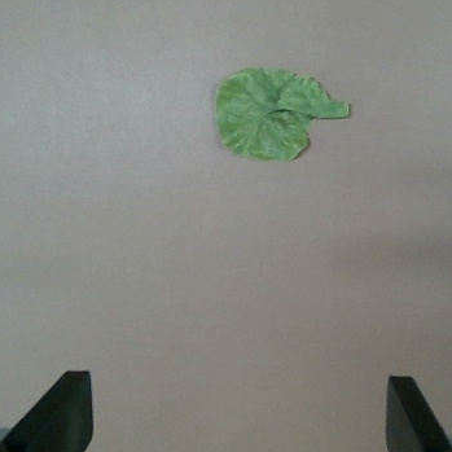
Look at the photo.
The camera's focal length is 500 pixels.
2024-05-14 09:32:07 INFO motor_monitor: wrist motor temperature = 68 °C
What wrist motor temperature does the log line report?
The log line reports a wrist motor temperature of 68 °C.
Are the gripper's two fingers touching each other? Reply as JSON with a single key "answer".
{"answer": "no"}
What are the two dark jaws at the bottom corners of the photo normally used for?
Gripping and picking up objects
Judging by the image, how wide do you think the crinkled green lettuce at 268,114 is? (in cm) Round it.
13cm
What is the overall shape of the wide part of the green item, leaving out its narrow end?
Roughly round
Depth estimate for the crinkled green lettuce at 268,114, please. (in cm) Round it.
57cm
